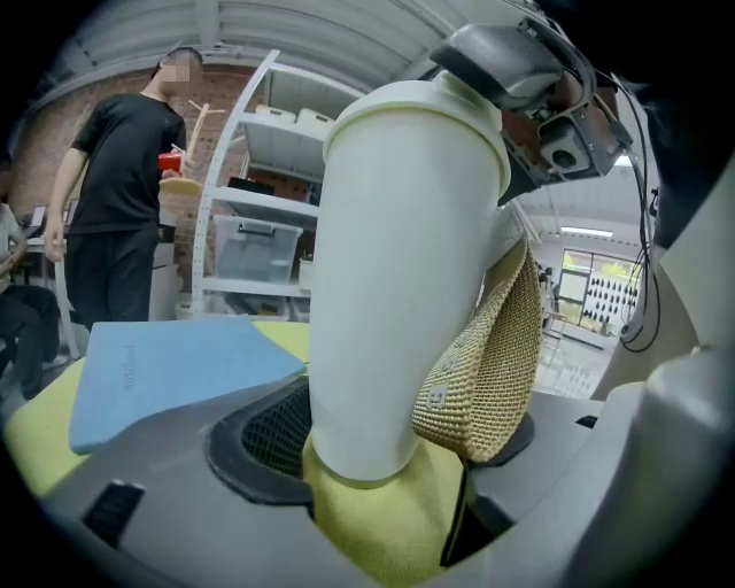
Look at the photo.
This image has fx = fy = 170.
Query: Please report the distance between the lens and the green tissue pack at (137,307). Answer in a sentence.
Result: There isn't a green tissue pack in this view.
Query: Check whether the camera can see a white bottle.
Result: yep
